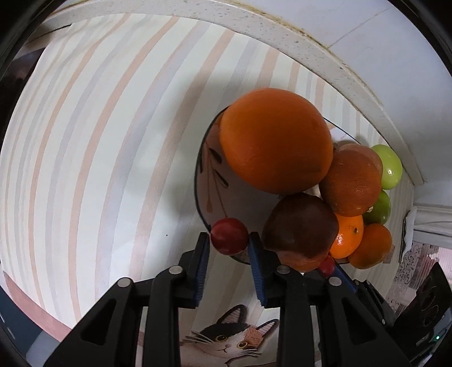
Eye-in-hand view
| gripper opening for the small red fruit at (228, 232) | 2.4 cm |
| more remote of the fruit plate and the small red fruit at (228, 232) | The fruit plate |
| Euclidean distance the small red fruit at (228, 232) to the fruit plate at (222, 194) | 4.0 cm |
